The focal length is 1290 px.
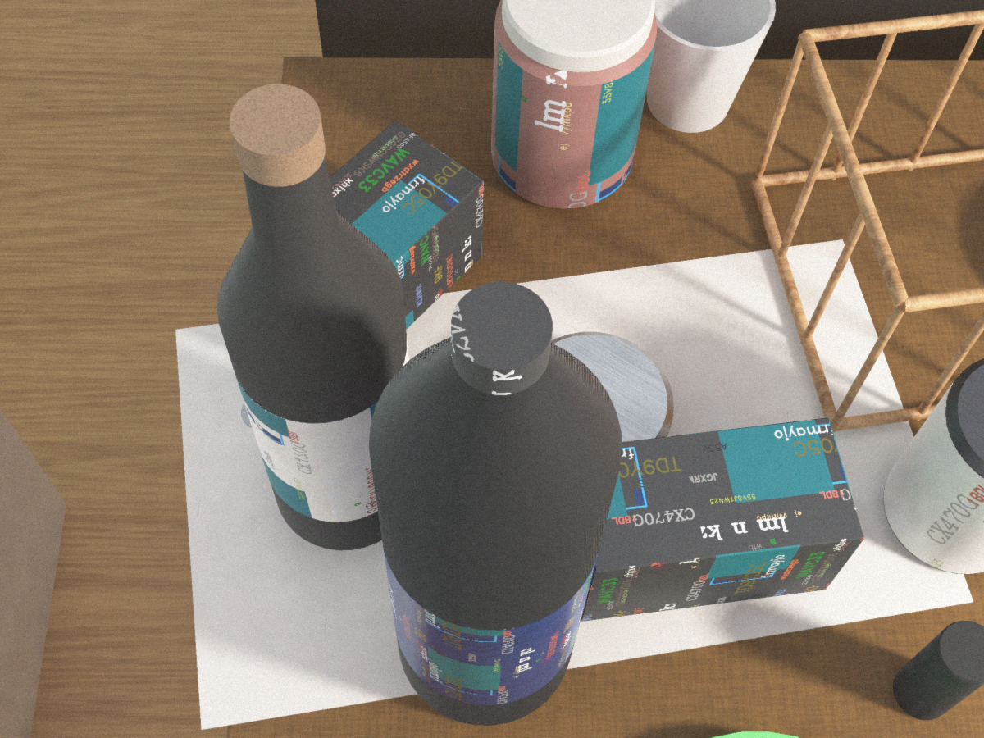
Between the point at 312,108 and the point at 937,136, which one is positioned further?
the point at 937,136

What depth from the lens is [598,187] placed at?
2.506 feet

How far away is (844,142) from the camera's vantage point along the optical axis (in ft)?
2.100

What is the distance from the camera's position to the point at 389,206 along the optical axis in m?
0.689

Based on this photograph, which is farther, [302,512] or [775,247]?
[775,247]

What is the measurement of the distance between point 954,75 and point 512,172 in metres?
0.255

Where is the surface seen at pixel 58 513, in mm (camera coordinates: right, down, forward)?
(-495, 165, 1479)

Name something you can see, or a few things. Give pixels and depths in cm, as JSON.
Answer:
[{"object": "cylinder", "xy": [942, 671], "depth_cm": 58.5}, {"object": "bottle", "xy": [308, 323], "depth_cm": 49.3}]

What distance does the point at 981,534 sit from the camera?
62.4 cm

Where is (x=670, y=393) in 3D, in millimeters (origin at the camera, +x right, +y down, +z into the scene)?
(94, 13, 686)

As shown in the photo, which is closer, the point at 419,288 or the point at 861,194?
the point at 861,194

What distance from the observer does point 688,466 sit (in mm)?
620

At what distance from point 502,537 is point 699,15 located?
0.481m

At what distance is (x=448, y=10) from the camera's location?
3.678 ft

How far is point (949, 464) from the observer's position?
60.3 centimetres

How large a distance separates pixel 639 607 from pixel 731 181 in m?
0.285

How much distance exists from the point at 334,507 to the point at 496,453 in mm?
236

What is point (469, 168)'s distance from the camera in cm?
79.5
